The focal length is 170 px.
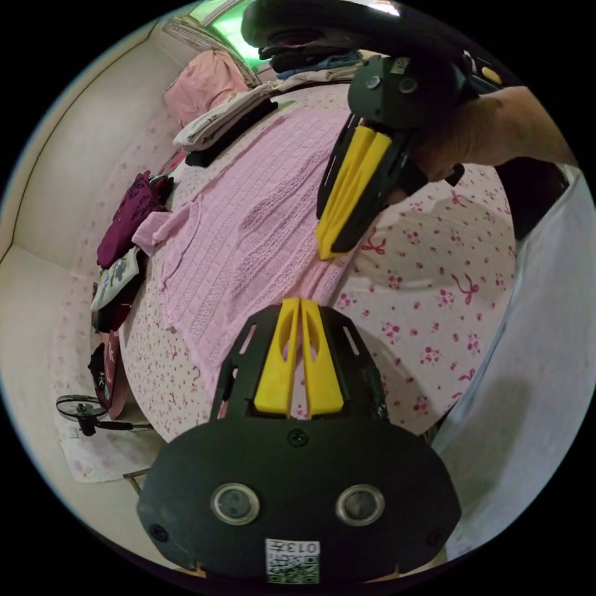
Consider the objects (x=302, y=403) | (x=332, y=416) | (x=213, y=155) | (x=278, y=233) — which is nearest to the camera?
(x=332, y=416)

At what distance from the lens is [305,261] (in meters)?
0.198

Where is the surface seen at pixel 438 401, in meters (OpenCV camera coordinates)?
(0.142, 0.101, 0.128)

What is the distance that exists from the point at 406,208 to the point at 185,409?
48.6 cm

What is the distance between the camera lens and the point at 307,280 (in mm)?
193

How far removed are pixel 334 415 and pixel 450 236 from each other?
0.225 metres

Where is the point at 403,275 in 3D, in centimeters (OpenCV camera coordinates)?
(11.2, -2.9, 16.9)

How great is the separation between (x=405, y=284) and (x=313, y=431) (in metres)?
0.173

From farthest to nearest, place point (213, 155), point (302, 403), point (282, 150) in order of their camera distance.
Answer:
point (213, 155) > point (282, 150) > point (302, 403)

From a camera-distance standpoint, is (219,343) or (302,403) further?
(219,343)

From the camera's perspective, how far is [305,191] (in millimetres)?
219

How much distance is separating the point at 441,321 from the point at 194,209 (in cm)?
51.7

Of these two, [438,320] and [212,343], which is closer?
[438,320]

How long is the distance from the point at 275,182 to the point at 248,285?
205 millimetres

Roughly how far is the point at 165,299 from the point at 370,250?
1.358 feet

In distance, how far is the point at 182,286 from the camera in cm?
31.2

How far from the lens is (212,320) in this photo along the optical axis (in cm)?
25.9

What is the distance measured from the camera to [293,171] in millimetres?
262

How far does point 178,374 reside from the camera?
27.8 centimetres

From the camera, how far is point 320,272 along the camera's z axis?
19.0 centimetres

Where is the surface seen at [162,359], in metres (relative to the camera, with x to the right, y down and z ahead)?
(-0.309, 0.128, 0.310)

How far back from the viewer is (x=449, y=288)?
146 millimetres

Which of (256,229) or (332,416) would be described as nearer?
(332,416)
